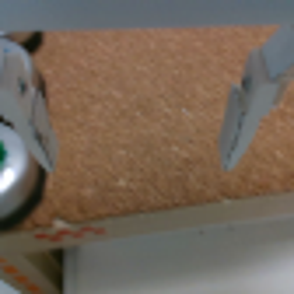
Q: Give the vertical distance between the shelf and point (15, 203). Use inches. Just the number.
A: 0.8
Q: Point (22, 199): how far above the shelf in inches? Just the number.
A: 0.7
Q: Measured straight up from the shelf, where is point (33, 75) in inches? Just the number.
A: 1.2
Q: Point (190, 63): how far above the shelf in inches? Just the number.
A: 0.0
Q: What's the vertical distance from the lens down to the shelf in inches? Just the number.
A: 9.3
